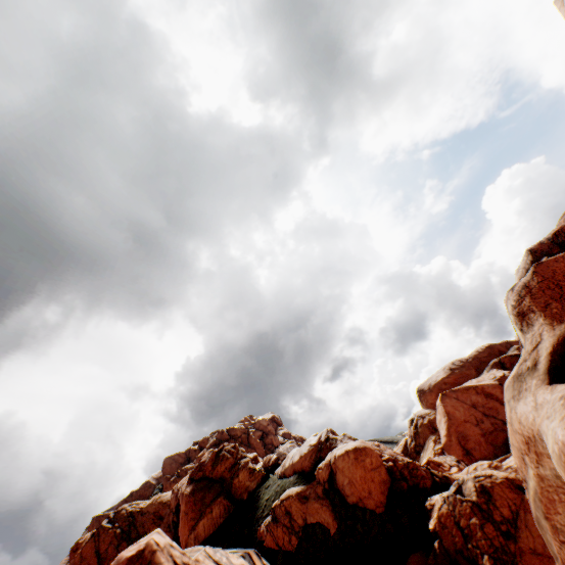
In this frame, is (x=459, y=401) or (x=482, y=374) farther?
(x=482, y=374)

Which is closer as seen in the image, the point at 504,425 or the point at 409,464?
the point at 409,464

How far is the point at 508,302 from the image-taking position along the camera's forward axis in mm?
12028

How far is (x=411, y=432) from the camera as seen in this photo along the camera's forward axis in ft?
222

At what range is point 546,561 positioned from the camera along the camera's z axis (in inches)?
669

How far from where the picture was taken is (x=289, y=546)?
28026 mm

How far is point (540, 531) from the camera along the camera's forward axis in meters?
8.27

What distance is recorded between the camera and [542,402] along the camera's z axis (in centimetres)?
788

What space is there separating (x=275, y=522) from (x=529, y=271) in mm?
30290

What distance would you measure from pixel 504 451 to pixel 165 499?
53369mm

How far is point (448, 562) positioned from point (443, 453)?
143ft

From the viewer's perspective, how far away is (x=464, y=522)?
67.5 feet

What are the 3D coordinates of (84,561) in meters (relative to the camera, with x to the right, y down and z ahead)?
(-30.50, 42.74, 49.02)

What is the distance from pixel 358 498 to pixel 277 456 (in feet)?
59.6

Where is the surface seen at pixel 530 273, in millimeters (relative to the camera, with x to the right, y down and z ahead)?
(8824, -344, 11971)

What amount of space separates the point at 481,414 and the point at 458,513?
38.7m

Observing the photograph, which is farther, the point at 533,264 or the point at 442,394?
the point at 442,394

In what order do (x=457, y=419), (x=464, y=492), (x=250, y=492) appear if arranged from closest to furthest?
(x=464, y=492) → (x=250, y=492) → (x=457, y=419)

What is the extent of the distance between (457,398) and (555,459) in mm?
57618

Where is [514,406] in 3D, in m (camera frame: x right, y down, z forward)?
(6.13, 3.27, 8.88)

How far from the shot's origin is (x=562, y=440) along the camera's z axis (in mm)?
5578

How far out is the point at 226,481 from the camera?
4299cm

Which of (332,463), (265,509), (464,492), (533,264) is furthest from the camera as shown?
(265,509)
